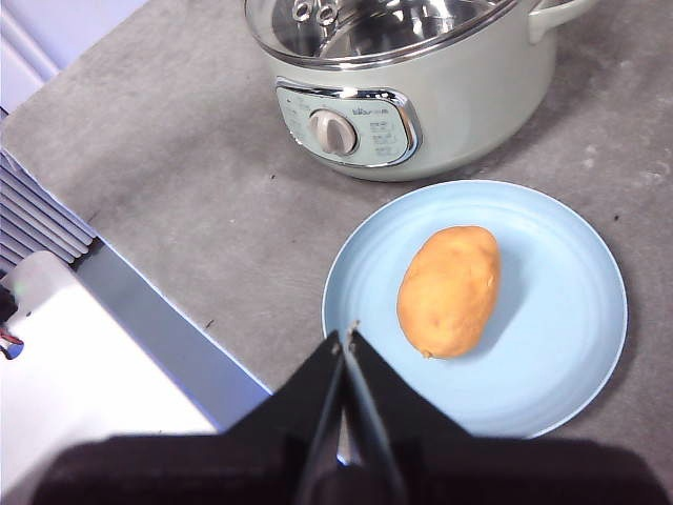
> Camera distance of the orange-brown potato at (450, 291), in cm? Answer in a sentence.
Looking through the camera, the orange-brown potato at (450, 291) is about 29.3cm away.
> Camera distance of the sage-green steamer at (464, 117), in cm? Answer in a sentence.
Looking through the camera, the sage-green steamer at (464, 117) is about 34.8cm away.
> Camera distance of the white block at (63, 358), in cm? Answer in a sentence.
Looking through the camera, the white block at (63, 358) is about 43.2cm away.
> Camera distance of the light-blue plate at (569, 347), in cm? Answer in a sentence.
Looking through the camera, the light-blue plate at (569, 347) is about 30.9cm away.
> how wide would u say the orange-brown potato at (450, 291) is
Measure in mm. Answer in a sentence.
The orange-brown potato at (450, 291) is approximately 60mm in width.
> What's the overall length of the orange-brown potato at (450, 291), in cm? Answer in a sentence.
At its longest, the orange-brown potato at (450, 291) measures roughly 9.3cm.
